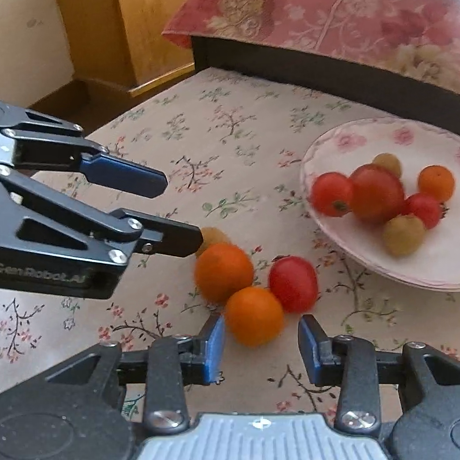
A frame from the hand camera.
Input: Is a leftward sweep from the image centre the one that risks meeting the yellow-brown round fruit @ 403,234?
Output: No
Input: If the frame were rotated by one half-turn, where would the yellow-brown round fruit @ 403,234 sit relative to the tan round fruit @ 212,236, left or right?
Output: Left
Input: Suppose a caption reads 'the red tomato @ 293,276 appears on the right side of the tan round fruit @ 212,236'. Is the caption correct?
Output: Yes
